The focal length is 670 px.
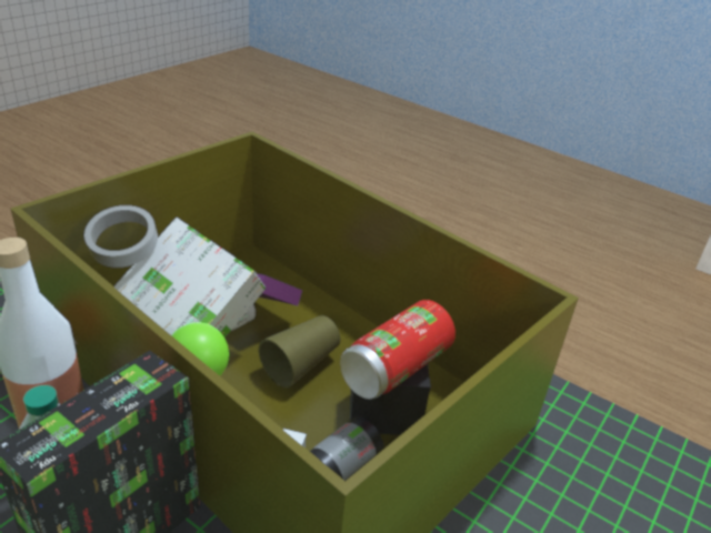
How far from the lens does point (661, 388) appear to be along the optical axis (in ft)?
6.485

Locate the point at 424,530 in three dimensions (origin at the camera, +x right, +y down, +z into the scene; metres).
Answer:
(0.078, 0.296, 0.756)

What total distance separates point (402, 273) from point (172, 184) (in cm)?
37.8

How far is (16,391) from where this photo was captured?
0.724m

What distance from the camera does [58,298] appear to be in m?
0.870

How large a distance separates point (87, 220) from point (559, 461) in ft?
2.364

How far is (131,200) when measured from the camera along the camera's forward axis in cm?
98.9

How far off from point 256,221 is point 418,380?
487 mm

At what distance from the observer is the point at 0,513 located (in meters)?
0.754

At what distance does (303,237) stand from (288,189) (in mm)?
83

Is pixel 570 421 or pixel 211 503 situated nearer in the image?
pixel 211 503

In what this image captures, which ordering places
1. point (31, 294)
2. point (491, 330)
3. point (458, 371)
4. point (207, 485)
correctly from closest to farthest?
point (31, 294) → point (207, 485) → point (491, 330) → point (458, 371)

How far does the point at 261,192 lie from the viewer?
1150 millimetres

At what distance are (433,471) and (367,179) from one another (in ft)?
7.578

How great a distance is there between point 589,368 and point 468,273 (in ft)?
4.242

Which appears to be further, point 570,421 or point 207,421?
point 570,421

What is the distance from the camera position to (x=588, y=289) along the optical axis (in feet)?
7.756

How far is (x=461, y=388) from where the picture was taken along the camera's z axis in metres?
0.660

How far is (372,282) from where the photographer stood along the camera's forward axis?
3.401 ft

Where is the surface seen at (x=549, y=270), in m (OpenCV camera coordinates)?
(0.703, 0.014, 2.444)

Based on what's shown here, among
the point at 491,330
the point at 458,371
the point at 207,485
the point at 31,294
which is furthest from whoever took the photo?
the point at 458,371

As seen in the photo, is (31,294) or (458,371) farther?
(458,371)

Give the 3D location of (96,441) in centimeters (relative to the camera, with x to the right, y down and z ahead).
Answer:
(-22.8, 15.4, 59.3)
